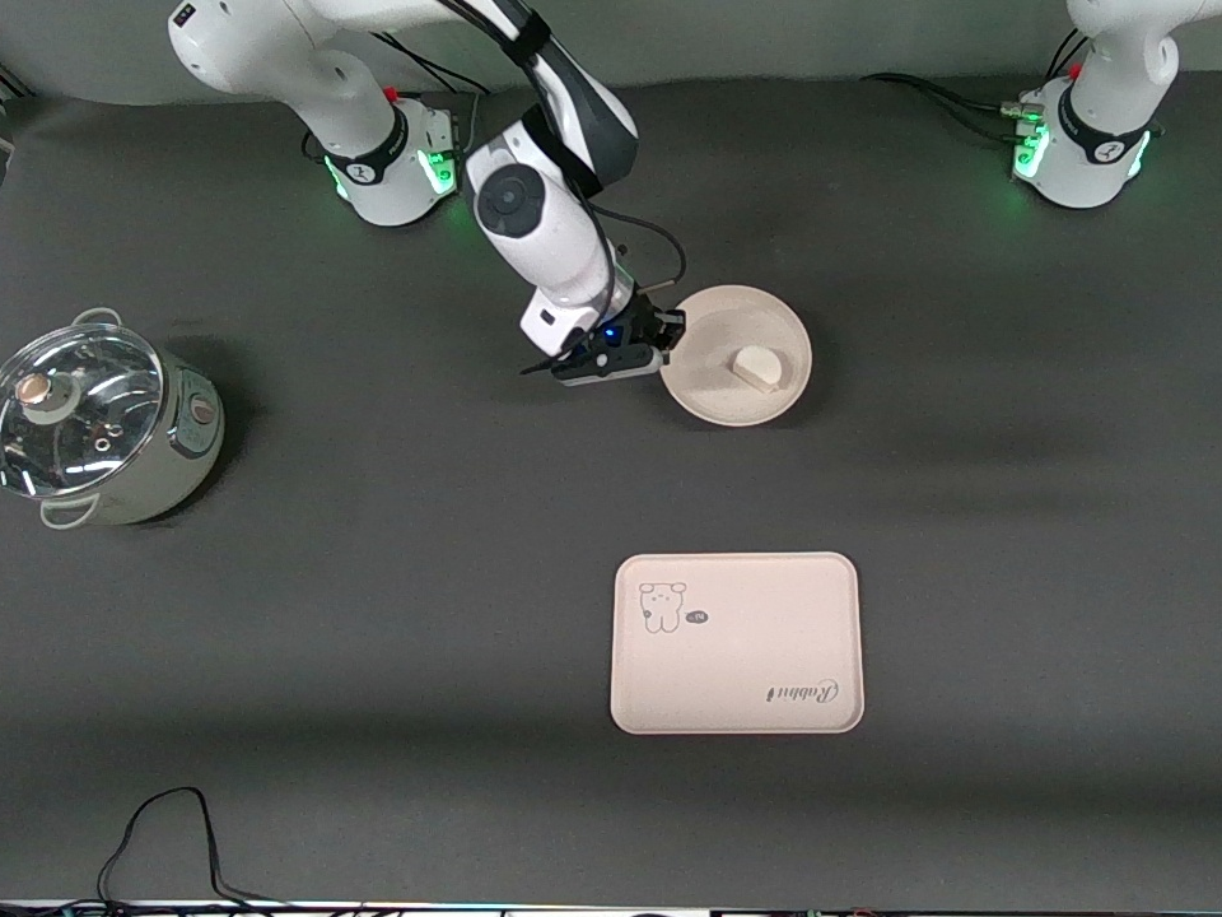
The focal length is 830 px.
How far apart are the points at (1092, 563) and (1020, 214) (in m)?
0.53
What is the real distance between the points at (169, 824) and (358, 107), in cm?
91.5
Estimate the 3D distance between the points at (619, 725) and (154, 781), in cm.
56.7
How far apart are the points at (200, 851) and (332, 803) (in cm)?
16.0
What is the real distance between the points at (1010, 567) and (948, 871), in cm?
36.2
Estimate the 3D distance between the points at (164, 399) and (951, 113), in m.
1.18
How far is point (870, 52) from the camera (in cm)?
130.8
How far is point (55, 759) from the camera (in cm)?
101.6
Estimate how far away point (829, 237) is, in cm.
122.2
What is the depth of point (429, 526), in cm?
109.7
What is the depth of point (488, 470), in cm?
112.3
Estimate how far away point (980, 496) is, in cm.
107.7
